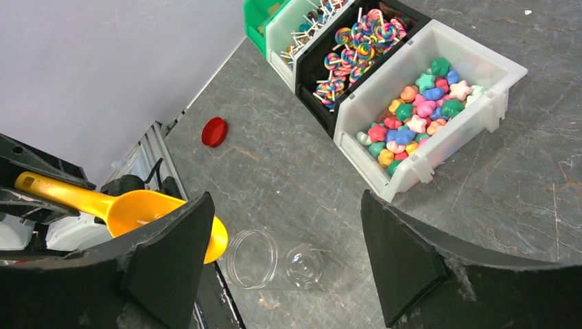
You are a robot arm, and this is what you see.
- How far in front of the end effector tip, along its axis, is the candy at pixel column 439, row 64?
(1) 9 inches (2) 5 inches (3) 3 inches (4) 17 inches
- 1
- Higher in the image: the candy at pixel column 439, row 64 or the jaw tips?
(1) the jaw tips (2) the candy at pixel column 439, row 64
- 2
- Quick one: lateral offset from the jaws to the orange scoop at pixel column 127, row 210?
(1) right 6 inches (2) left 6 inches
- 2
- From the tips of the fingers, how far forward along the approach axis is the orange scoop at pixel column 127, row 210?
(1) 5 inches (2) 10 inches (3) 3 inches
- 3
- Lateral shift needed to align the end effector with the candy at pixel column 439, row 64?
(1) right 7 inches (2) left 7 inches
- 1
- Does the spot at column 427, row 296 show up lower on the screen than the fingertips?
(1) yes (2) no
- 1
